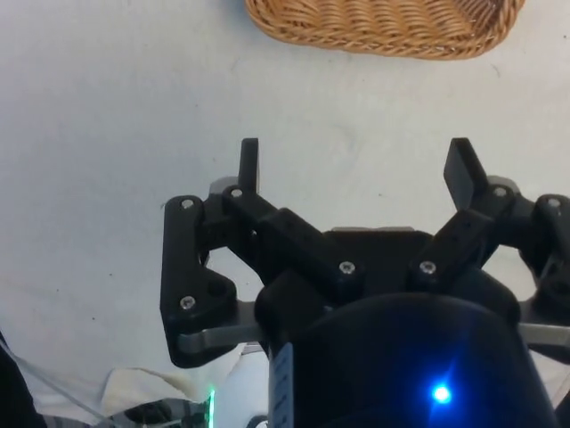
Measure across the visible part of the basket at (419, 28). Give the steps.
Actual size ~ 17.7 cm
Edge pixels: (261, 29), (509, 29)
Size in pixels = 509 - 261 = 248 px
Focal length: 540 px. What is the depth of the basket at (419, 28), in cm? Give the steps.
Distance = focal length * actual size / size in pixels = 540 * 17.7 / 248 = 38.5 cm
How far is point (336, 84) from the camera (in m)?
0.483
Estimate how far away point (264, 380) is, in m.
0.710
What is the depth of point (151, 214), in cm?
57.7
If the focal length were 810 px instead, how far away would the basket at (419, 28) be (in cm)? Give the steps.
Distance = focal length * actual size / size in pixels = 810 * 17.7 / 248 = 57.8 cm
